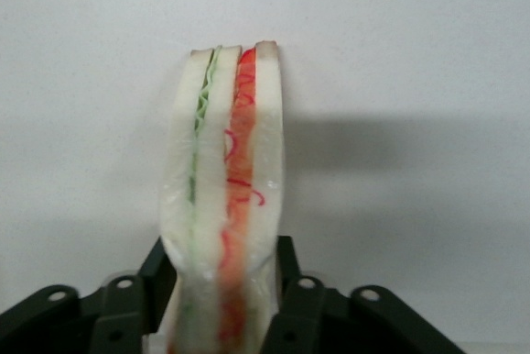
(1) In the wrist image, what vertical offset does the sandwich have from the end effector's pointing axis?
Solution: About 3.9 cm up.
